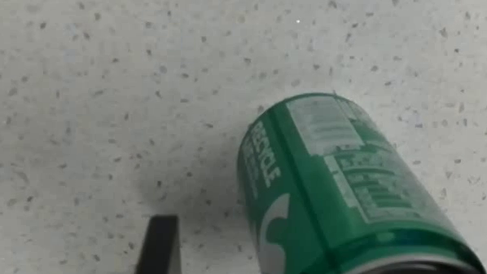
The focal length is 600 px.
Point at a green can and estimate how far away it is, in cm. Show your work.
Location: (356, 232)
Edge pixels: (258, 260), (444, 214)
Apparent size = sqrt((444 - 258)^2 + (260 - 214)^2) = 192 px
Physical size ≈ 5.3 cm
Depth = focal length * physical size / apparent size = 600 * 5.3 / 192 = 16.6 cm
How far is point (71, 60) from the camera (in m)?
0.21
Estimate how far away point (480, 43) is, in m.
0.23
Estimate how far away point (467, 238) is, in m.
0.27
